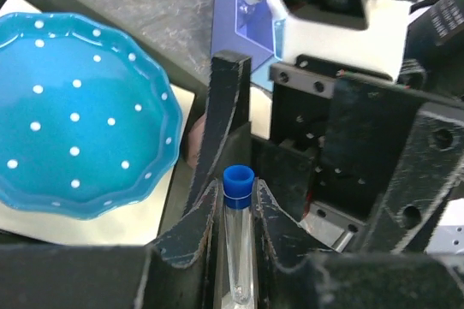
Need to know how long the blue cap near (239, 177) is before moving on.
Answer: Somewhere around 1.8cm.
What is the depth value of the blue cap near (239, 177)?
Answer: About 14.0cm from the camera.
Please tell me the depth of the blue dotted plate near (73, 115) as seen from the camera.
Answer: Roughly 30.3cm from the viewpoint.
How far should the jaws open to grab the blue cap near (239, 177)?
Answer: About 1.1cm across.
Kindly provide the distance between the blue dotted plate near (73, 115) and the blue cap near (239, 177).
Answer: It comes to 22.7cm.
